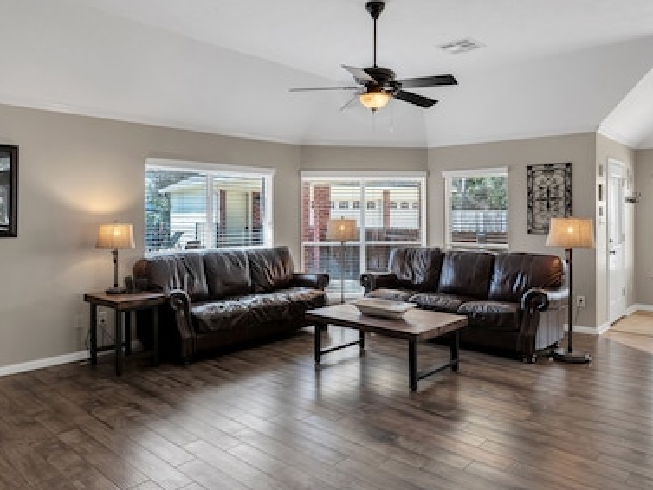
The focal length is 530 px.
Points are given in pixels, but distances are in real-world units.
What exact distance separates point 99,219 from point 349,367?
9.43 ft

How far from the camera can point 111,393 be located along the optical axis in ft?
14.0

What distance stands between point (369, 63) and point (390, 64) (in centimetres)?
23

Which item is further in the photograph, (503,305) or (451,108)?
(451,108)

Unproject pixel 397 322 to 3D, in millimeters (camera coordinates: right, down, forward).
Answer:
(605, 653, 4571)

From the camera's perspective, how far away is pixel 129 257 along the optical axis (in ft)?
18.4

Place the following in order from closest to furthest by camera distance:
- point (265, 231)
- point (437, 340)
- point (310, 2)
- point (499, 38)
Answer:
point (310, 2) < point (499, 38) < point (437, 340) < point (265, 231)

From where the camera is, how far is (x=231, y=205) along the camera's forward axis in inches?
266

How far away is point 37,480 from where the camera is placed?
2.95m

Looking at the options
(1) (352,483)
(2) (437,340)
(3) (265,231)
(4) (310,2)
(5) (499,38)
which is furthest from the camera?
(3) (265,231)

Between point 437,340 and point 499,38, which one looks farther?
point 437,340

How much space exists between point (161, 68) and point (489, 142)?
4.28m

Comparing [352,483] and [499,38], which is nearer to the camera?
[352,483]

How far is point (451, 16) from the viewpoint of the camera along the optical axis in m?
4.31

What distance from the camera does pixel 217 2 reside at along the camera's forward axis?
13.0ft

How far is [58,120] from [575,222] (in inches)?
199

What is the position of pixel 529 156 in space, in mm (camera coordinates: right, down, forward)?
(2553, -1124, 6632)

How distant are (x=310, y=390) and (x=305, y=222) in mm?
3527

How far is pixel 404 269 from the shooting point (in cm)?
668

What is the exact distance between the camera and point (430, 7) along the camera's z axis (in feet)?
13.5

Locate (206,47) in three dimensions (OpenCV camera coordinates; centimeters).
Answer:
(-116, -192, 501)

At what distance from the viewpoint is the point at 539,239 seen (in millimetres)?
6641

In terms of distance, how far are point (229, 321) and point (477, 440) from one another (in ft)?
8.78
